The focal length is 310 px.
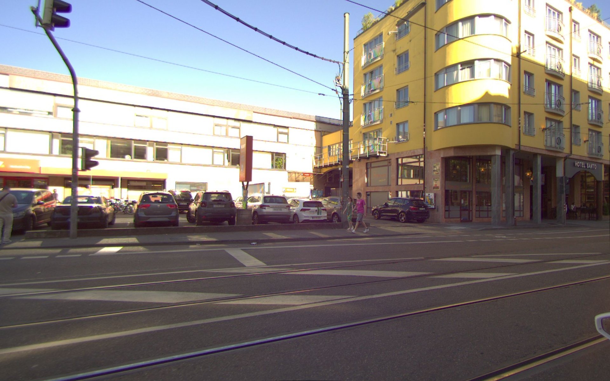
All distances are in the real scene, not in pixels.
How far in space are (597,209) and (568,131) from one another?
27.1 feet

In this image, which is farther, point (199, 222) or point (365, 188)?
point (365, 188)

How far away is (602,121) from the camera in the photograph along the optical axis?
2827cm

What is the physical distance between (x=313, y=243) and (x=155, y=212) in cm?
667

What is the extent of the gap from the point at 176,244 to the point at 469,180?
21368mm

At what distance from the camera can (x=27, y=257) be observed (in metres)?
7.96

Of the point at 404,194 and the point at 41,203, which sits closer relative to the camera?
the point at 41,203

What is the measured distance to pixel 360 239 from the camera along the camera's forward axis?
12727 millimetres

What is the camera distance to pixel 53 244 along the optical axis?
31.5ft

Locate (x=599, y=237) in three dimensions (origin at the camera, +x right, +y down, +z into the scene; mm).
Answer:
(12920, 1892, 13838)

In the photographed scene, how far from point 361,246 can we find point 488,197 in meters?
14.4

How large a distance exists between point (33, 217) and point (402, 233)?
615 inches

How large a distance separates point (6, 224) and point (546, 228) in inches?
1000

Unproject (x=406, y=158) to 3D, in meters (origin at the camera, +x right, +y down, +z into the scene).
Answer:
(8.39, -2.80, 26.57)

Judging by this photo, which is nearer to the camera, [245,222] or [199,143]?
[245,222]

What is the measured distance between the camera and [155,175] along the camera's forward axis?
1085 inches

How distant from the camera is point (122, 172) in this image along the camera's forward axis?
26374 mm

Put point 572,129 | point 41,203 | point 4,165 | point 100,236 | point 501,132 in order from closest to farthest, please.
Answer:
point 100,236 → point 41,203 → point 501,132 → point 4,165 → point 572,129

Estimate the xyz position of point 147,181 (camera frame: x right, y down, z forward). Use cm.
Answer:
(-1533, -101, 3004)

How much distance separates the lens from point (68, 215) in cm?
1151

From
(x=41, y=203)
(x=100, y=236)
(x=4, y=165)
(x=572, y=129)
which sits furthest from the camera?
(x=572, y=129)

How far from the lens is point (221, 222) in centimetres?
1686

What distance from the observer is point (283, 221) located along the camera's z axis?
16.3 m
